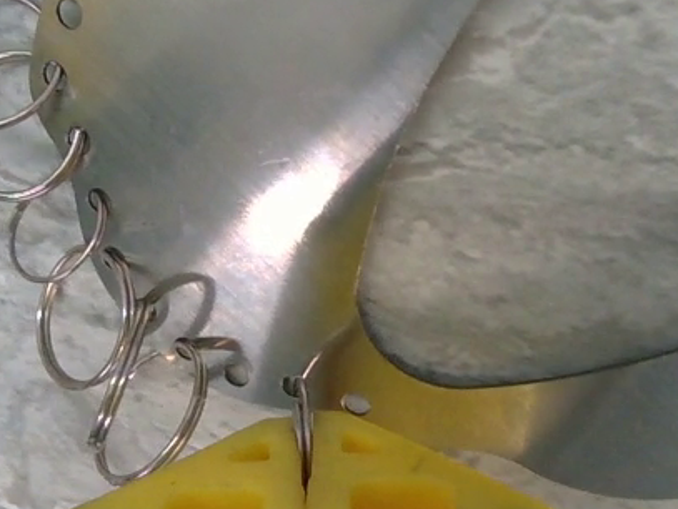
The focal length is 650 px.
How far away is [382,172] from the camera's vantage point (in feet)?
0.28

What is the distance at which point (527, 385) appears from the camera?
0.301ft

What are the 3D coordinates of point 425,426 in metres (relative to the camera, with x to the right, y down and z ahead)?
(0.013, 0.025, 0.099)

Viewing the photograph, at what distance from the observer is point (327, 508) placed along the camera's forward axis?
6.9 cm

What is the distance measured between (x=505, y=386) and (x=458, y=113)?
39mm

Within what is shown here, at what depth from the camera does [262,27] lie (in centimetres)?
8.2

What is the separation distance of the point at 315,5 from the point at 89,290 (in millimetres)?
61

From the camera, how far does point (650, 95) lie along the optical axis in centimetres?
7.4

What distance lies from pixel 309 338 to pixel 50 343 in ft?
0.16

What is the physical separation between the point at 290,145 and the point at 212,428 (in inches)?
2.05

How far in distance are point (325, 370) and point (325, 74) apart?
0.145 ft

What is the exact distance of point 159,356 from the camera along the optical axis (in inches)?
4.27

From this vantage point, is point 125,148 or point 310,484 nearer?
point 310,484

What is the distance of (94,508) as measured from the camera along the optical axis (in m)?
0.07

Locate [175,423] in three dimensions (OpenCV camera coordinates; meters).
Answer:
(-0.028, 0.029, 0.113)

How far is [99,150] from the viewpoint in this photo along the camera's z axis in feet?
0.31

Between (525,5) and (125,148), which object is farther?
(125,148)

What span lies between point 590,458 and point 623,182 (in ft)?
0.13

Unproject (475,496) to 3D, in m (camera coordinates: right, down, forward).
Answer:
(0.014, 0.025, 0.071)

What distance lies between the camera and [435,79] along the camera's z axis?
80 mm
